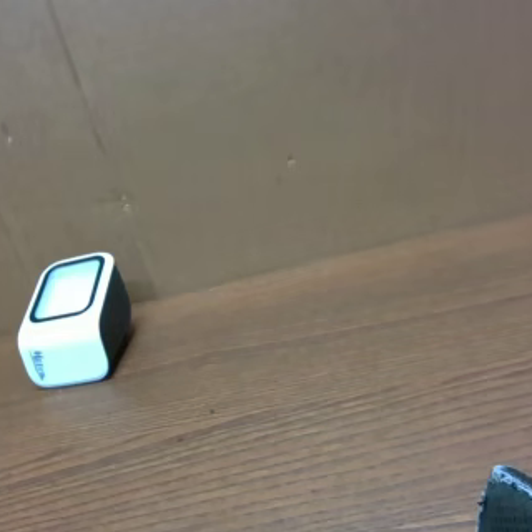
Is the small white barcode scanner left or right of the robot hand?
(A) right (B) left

B

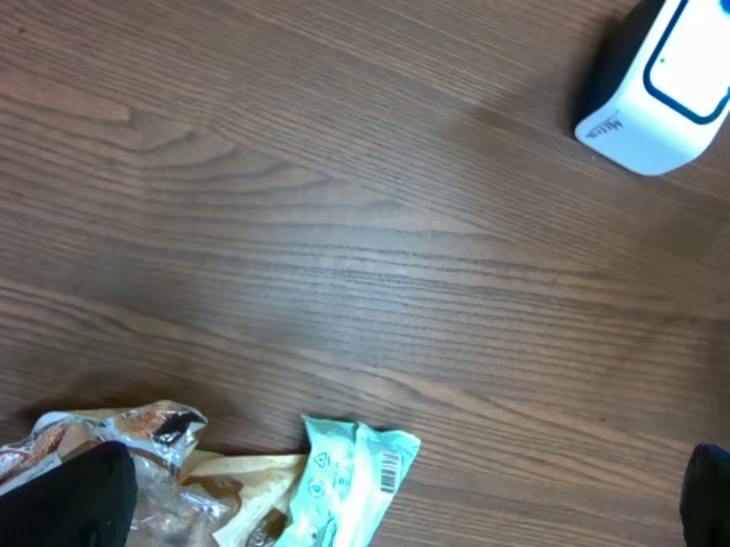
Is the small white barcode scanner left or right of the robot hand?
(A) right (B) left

A

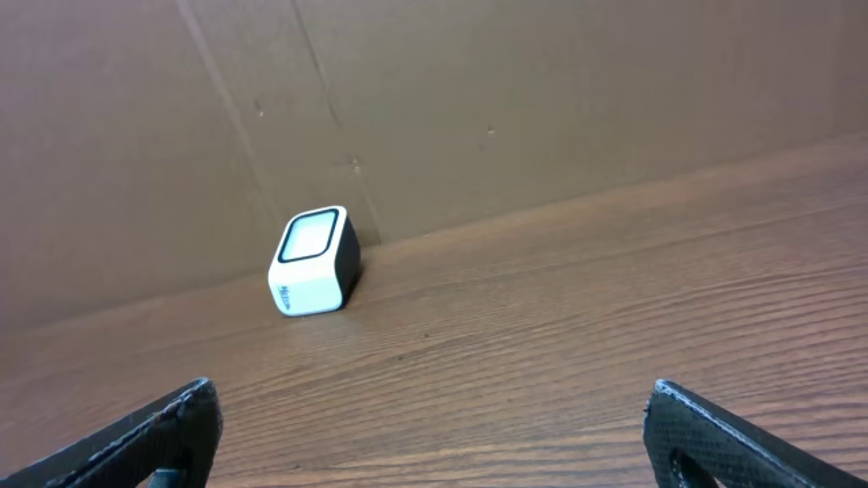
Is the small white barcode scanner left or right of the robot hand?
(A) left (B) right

A

